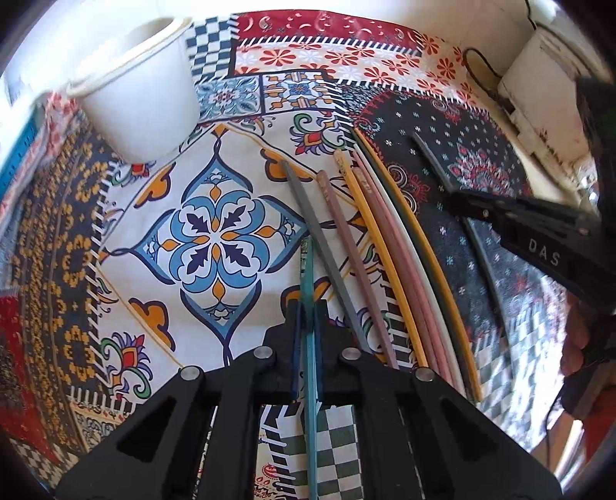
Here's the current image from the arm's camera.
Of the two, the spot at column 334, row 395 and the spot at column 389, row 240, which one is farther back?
The spot at column 389, row 240

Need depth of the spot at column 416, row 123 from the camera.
Roughly 7.4in

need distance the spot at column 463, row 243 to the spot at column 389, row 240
Roughly 2.7in

